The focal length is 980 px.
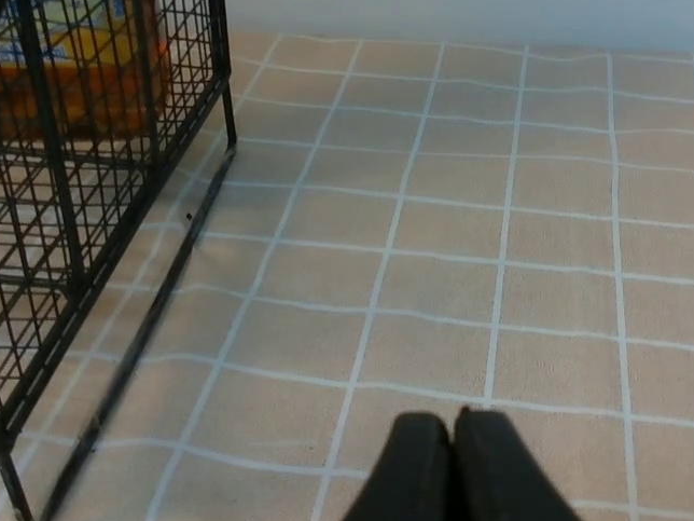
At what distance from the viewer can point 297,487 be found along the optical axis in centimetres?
40.3

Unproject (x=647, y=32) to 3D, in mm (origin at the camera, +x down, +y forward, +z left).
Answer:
(-175, 734, -231)

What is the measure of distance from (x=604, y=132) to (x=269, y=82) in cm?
24.3

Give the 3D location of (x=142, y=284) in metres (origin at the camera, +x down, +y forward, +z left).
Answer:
(0.012, 0.517, 0.105)

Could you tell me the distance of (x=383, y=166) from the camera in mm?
611

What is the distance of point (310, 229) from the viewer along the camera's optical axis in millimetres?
557

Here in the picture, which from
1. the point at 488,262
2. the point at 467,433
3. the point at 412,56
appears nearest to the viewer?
the point at 467,433

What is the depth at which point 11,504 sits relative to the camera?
37.9 centimetres

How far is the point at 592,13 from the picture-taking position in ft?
2.402

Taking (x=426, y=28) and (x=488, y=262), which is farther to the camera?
(x=426, y=28)

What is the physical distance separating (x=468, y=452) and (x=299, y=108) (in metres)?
0.591

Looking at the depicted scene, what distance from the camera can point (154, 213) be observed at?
1.869ft

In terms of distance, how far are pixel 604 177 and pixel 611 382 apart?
0.187m

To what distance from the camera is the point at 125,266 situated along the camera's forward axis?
52.7 centimetres

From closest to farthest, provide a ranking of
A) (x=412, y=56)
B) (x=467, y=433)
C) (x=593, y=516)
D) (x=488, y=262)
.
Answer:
(x=467, y=433), (x=593, y=516), (x=488, y=262), (x=412, y=56)

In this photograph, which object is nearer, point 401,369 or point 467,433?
point 467,433

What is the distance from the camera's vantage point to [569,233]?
0.547 meters

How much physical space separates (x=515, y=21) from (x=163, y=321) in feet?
1.313

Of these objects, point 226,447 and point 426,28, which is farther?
point 426,28

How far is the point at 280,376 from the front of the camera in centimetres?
45.7

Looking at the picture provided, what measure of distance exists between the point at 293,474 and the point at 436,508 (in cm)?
32.4

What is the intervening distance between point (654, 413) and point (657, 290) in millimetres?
93

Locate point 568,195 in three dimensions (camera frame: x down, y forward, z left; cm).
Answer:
(-3.9, 57.9, -13.3)
